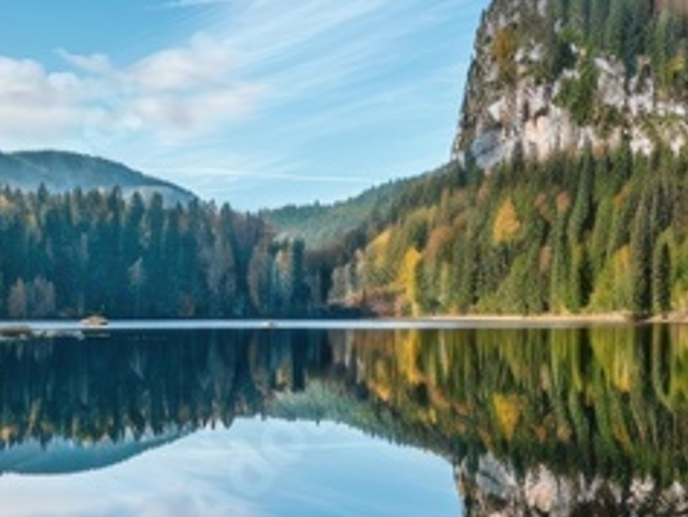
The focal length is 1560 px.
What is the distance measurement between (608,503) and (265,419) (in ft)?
59.0

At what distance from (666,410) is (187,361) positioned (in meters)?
38.2

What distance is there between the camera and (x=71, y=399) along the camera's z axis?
4663 centimetres

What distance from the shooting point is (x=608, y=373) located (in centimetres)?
5463

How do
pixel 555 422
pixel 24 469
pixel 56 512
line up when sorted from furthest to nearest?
1. pixel 555 422
2. pixel 24 469
3. pixel 56 512

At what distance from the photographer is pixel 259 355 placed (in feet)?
260

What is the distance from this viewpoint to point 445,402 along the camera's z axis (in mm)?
43141

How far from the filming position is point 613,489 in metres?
24.1

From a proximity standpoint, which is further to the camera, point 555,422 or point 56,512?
point 555,422

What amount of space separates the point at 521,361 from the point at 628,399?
79.6ft

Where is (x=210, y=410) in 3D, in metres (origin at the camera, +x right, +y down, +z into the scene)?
(-3.73, 4.17, 42.75)

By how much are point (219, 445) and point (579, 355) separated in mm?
39629

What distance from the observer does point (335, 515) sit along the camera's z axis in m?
23.5

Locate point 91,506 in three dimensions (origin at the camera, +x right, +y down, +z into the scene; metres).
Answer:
(-3.94, 3.84, 23.96)

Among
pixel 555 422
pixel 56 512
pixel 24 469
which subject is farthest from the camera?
pixel 555 422

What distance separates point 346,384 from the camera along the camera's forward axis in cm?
5296

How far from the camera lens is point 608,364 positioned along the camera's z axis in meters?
61.4

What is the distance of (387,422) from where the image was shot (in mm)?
37992

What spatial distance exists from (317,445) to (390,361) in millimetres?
36936

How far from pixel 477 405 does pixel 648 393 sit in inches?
206

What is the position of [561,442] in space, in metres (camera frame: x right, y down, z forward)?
(4.05, 3.50, 30.57)

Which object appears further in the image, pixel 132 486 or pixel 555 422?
pixel 555 422

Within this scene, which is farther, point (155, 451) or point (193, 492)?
point (155, 451)
